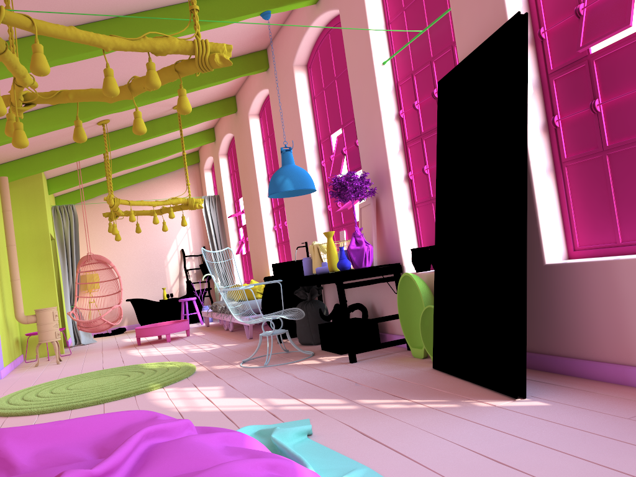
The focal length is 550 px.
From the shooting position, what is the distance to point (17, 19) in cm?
299

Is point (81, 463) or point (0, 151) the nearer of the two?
point (81, 463)

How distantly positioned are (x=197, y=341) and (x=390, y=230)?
168 inches

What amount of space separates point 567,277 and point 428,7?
2.67 m

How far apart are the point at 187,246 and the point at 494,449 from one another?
1188 cm

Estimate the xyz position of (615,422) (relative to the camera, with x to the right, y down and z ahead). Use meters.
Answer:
(1.36, 0.81, 2.51)

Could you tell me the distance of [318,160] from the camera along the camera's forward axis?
23.6ft

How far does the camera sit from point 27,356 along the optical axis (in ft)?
30.2

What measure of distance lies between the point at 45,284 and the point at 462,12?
26.9ft

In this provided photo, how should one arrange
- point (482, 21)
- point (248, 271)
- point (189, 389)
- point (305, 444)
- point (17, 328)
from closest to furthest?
point (305, 444) → point (482, 21) → point (189, 389) → point (17, 328) → point (248, 271)

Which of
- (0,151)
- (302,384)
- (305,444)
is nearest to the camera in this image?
(305,444)

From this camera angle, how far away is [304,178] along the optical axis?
5.73m

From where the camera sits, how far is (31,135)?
6.88 m

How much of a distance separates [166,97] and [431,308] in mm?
4992

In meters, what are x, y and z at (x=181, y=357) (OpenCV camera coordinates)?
(-1.70, 1.40, 6.83)

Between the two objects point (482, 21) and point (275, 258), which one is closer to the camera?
point (482, 21)

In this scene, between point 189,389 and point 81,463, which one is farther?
point 189,389

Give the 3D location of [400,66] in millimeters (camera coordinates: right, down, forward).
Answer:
(785, -1686, 5213)

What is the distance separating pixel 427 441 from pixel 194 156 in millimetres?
11994

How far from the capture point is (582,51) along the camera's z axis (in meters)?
3.34

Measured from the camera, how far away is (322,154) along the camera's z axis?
7.12m

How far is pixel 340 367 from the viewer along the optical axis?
475 centimetres

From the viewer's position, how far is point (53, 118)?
6914mm
